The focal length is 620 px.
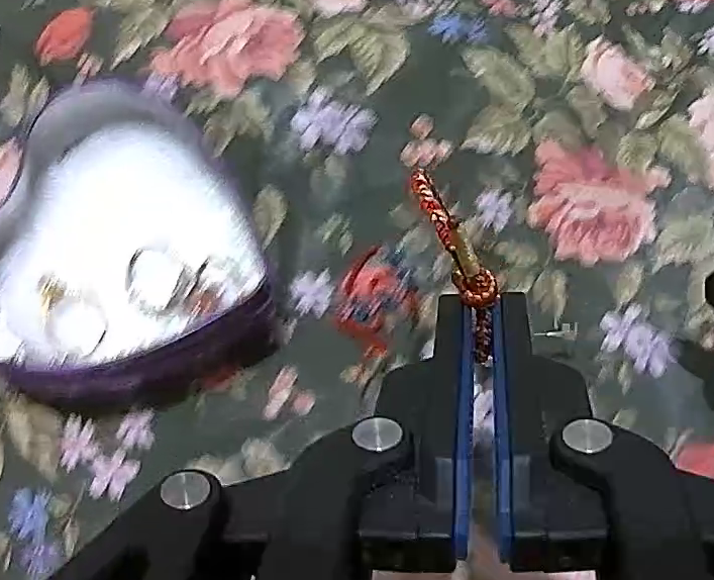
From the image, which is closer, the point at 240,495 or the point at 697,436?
the point at 240,495

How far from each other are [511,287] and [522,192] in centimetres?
4.1

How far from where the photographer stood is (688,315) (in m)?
0.195

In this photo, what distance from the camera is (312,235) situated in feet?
0.705

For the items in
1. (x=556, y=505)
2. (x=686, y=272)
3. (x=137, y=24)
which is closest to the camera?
(x=556, y=505)

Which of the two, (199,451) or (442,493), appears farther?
(199,451)

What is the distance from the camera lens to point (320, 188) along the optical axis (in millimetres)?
217

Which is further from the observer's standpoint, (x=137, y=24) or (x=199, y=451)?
(x=137, y=24)

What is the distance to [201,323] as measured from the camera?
0.163 meters

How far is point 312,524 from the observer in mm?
71

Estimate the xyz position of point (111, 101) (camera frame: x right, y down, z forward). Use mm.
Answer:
(-86, -59, 194)

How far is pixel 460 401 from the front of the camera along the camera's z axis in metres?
0.091

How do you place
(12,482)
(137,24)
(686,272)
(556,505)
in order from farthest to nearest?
(137,24), (686,272), (12,482), (556,505)

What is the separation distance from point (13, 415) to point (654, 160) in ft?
0.825

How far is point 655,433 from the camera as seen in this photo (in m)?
0.181

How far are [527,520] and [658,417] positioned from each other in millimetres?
133

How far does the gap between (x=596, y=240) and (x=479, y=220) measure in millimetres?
45

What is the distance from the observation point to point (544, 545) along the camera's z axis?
0.234 ft

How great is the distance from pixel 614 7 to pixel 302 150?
175 mm

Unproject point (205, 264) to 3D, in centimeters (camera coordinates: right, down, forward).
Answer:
(-4.4, -0.6, 17.8)

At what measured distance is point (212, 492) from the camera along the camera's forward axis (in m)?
0.076

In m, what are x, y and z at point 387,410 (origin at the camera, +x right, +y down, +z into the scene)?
(0.004, 0.018, 0.093)

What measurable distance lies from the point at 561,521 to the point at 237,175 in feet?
0.569
